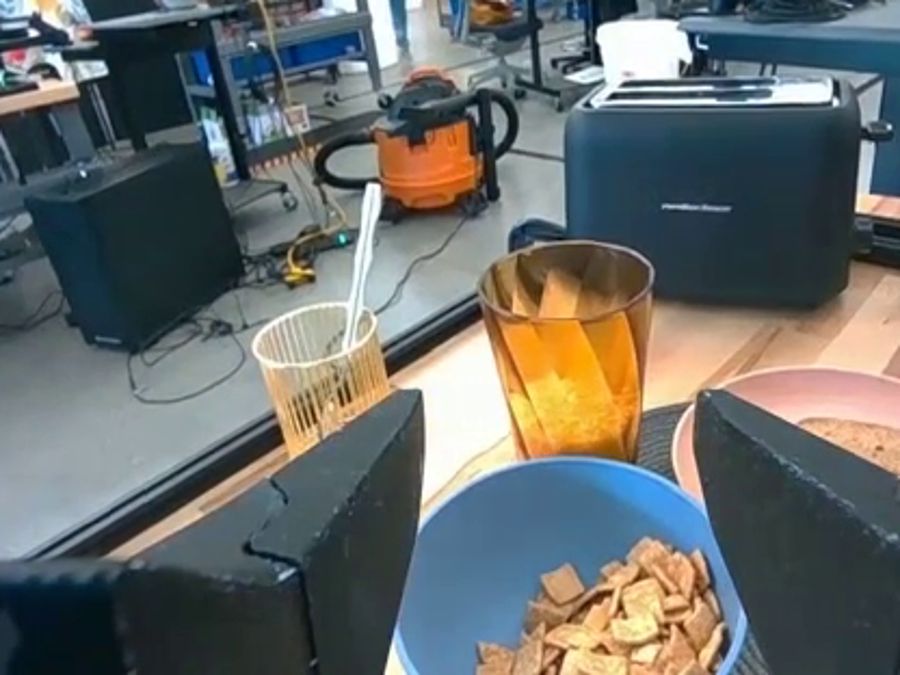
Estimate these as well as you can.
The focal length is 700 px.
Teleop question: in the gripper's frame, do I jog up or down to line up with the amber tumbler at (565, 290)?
down

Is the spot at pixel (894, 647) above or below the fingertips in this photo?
below

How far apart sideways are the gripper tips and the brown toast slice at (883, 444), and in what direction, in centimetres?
right: 23.3 cm

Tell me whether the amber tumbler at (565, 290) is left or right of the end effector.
right

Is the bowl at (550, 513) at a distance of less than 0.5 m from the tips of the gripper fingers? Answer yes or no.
yes

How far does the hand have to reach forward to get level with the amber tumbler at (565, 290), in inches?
approximately 11.2 in

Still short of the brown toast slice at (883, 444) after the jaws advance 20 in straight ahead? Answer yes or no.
no

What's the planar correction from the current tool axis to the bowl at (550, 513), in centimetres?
right: 1.7 cm and down: 17.7 cm

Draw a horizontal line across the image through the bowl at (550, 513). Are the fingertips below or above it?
above

